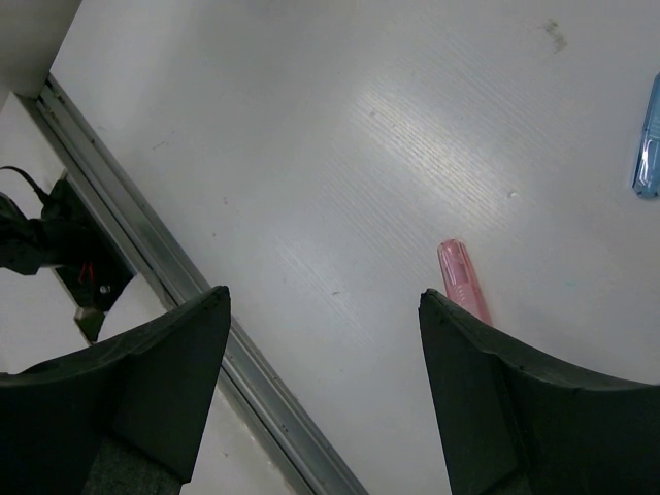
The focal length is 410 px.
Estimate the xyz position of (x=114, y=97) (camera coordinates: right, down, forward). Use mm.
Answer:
(-294, -193, 526)

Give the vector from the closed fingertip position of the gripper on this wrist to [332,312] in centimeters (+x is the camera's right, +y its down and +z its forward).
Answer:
(0.0, 4.6, 23.7)

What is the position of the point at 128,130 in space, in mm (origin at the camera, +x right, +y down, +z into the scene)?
(-270, -146, 515)

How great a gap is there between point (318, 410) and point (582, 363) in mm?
234

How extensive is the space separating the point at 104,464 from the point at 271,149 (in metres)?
0.372

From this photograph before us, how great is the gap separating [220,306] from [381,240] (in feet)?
0.790

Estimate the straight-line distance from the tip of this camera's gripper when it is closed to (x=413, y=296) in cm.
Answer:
21.5

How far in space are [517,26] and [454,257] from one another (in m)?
0.188

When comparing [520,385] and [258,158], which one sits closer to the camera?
[520,385]

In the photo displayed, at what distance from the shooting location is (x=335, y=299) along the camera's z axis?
38.4cm

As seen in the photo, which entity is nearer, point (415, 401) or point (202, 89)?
point (415, 401)

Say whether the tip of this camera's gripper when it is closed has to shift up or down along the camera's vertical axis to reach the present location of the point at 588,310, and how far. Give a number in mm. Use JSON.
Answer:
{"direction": "down", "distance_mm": 29}

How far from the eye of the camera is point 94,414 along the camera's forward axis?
0.069 meters

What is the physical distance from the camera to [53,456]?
0.062 m

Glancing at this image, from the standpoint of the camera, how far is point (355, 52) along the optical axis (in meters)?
0.376

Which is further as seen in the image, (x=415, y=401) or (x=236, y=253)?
(x=236, y=253)

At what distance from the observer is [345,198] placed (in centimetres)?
38.0

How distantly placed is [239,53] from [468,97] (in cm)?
25.3

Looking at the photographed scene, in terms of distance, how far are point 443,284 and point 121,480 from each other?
0.957ft

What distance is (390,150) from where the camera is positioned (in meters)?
0.361

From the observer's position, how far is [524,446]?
0.064 m

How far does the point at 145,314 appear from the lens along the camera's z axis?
0.488 m

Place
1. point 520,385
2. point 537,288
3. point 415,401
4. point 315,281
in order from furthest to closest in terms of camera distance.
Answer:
point 315,281, point 415,401, point 537,288, point 520,385

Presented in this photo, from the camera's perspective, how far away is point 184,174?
0.472 m

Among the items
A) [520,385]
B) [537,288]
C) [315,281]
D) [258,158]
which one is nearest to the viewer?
[520,385]

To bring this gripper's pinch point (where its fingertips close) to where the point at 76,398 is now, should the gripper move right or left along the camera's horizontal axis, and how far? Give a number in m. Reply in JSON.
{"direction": "left", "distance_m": 0.037}

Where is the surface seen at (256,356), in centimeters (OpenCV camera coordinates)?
(-8.7, 11.8, 42.6)
